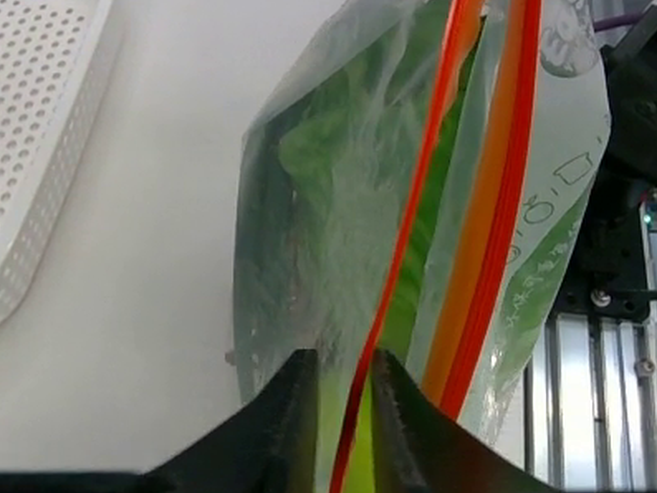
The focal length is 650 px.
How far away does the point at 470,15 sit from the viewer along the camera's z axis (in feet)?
0.395

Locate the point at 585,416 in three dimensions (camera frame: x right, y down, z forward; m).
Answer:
(0.161, 0.106, 0.396)

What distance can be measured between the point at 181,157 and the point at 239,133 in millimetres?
46

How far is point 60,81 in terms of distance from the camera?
19.11 inches

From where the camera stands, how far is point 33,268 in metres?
0.403

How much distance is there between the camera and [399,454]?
86mm

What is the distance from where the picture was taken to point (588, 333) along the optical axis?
42.3cm

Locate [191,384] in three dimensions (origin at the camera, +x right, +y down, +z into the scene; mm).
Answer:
(-83, 84, 389)

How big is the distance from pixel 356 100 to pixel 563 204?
0.060 meters

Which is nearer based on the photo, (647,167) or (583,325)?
(647,167)

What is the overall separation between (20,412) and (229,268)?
0.151m

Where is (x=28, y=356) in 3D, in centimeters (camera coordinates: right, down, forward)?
(-18.3, 6.7, 39.1)

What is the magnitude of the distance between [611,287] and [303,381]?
35.9cm

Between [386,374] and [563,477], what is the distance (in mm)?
307

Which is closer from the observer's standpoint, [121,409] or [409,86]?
[409,86]

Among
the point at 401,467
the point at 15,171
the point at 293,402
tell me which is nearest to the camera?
the point at 401,467

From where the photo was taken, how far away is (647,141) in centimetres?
34.9

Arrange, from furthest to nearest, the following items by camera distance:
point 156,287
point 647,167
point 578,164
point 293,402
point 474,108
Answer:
1. point 156,287
2. point 647,167
3. point 578,164
4. point 474,108
5. point 293,402

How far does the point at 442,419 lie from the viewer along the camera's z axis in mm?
100

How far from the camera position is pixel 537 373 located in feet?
1.342

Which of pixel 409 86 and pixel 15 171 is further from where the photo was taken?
pixel 15 171

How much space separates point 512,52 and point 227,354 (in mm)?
313

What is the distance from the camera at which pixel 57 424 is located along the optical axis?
14.70 inches
